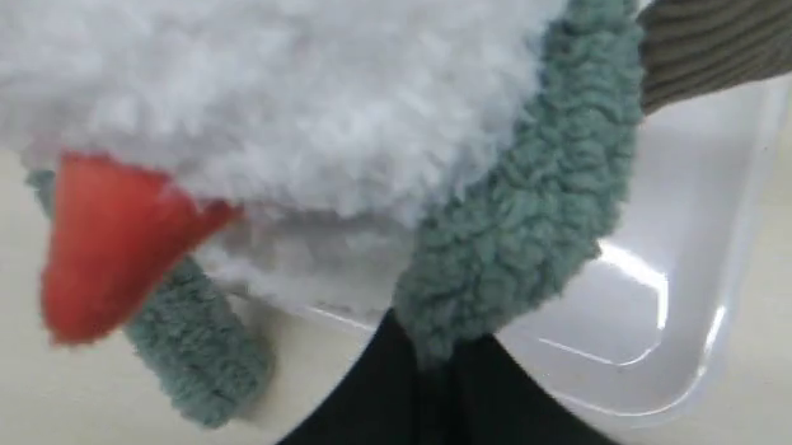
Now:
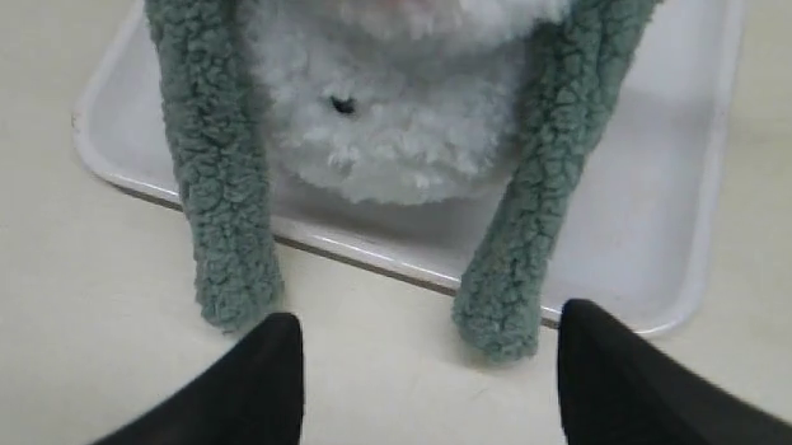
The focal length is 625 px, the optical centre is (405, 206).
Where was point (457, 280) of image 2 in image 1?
hidden
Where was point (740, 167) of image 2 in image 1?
[763, 186]
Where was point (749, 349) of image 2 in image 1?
[756, 417]
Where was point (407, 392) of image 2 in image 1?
out of view
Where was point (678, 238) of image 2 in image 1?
[676, 286]
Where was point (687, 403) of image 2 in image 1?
on the gripper
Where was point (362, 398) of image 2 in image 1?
out of view
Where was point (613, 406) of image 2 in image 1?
on the gripper
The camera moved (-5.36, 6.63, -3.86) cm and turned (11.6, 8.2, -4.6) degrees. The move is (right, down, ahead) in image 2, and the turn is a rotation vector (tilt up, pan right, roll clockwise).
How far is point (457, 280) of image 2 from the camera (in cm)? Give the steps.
Same point in image 1: hidden, so can't triangulate
Depth ≈ 25.0 cm
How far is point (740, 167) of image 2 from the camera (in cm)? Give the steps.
Same point in image 1: (763, 186)
Lens distortion: small
With the camera's turn undone = (763, 186) rotated by (-11.6, -8.2, 4.6) degrees = (653, 335)
Parallax in y = 335 - 167 = 168 px
Pixels from centre = 335 - 206 = 129 px
Depth = (focal length * move down - pixels from centre * move ahead) / parallax = (625 * 6.63 - 129 * (-3.86)) / 168 = (4143.75 - (-497.94)) / 168 = 4641.69 / 168 = 27.6 cm
